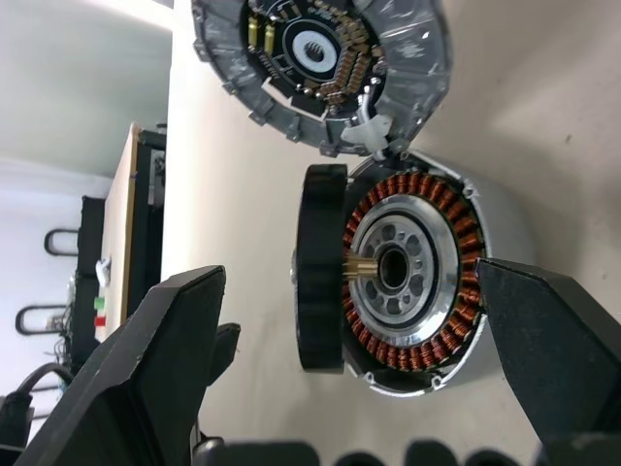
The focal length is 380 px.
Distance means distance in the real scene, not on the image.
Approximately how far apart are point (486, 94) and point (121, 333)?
146 millimetres

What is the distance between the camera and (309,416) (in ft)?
0.74

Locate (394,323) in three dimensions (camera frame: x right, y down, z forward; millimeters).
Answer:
(35, 36, 149)

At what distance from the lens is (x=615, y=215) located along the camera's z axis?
106mm

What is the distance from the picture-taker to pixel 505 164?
0.14 m

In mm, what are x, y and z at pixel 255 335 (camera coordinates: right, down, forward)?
(-39, 80, 298)

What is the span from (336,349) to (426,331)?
34mm

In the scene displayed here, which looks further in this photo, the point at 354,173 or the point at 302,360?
the point at 354,173

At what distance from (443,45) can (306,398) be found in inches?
7.93

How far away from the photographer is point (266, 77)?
144mm

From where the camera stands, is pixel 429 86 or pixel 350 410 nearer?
pixel 429 86

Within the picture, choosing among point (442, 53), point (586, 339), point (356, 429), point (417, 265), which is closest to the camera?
point (586, 339)

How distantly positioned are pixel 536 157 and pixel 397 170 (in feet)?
0.16

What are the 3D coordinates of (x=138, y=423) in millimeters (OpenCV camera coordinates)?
(-26, 30, 60)

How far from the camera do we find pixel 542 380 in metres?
0.07

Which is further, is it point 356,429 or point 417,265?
point 356,429

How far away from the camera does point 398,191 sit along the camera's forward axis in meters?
0.15

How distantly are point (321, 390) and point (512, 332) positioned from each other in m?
0.15

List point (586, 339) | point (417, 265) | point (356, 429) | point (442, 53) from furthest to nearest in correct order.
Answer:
point (356, 429)
point (417, 265)
point (442, 53)
point (586, 339)

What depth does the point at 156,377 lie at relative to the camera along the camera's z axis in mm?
64

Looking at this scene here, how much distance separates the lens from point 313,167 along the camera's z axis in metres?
0.14

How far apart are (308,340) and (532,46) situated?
0.414ft

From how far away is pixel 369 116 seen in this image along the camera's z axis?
0.14 meters
